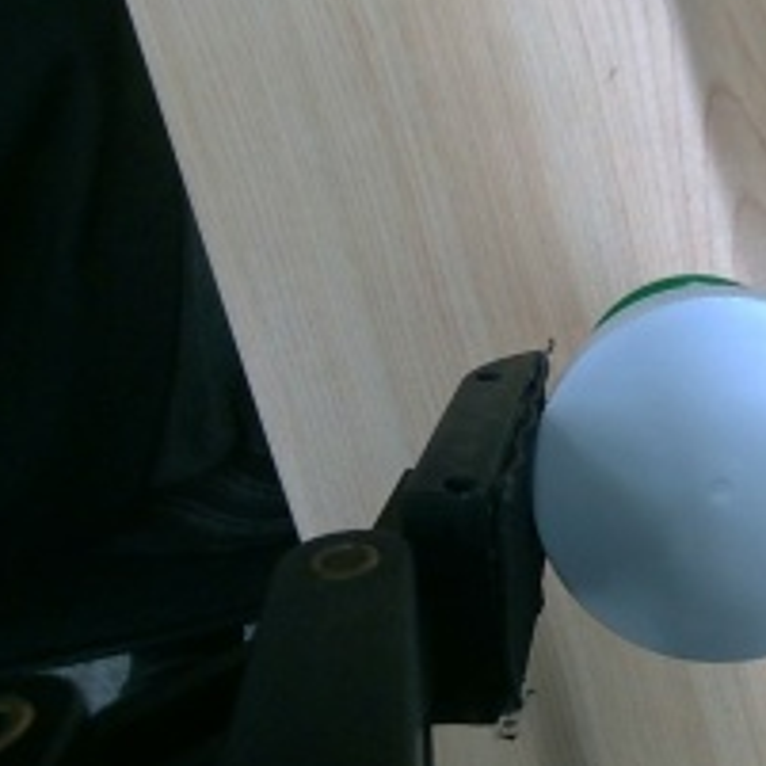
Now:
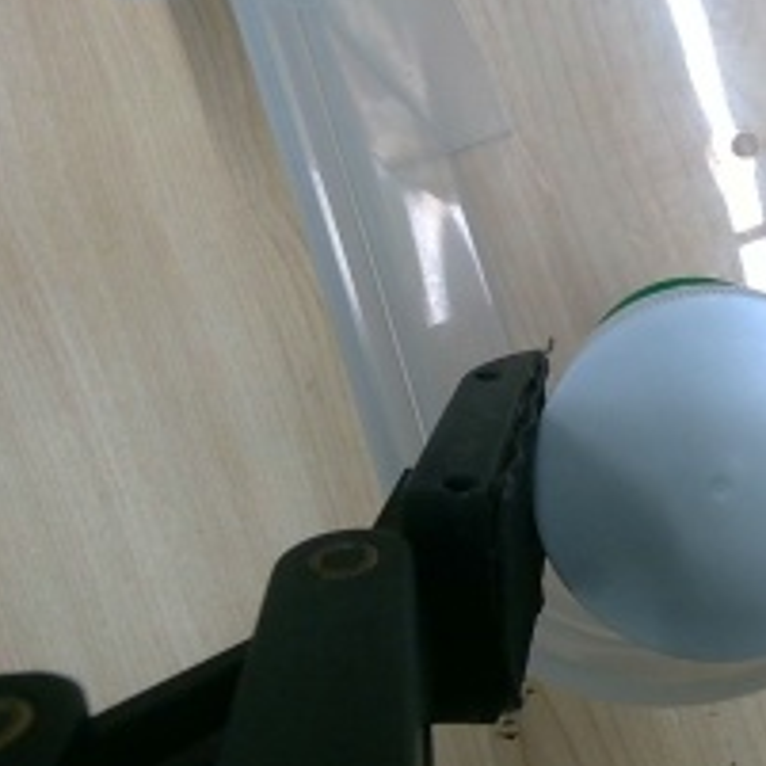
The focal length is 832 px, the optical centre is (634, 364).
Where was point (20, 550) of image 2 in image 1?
[319, 227]
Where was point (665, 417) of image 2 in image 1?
moved
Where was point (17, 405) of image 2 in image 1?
[323, 84]
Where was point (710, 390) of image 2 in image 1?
moved
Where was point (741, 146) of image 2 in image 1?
out of view
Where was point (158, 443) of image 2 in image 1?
[456, 127]
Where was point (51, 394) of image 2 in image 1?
[356, 74]
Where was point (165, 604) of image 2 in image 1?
[455, 285]
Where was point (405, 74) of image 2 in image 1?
out of view
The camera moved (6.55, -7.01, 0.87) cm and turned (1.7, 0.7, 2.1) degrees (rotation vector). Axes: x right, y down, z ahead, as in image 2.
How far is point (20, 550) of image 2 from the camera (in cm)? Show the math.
Match in image 1: (319, 227)
Lens distortion: small
With the camera's turn undone = (319, 227) rotated by (-1.7, -0.7, -2.1) degrees = (304, 263)
Disparity in y = 263 - 550 = -287 px
Pixels from centre = 263 - 364 = -101 px
Depth = (focal length · move down - pixels from centre · move ahead) / disparity = (832 · (-7.01) - (-101) · 0.87) / (-287) = (-5832.32 - (-87.87)) / (-287) = -5744.45 / (-287) = 20.0 cm
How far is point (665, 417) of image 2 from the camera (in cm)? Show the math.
Match in image 1: it moved, so can't triangulate
Depth ≈ 8.5 cm
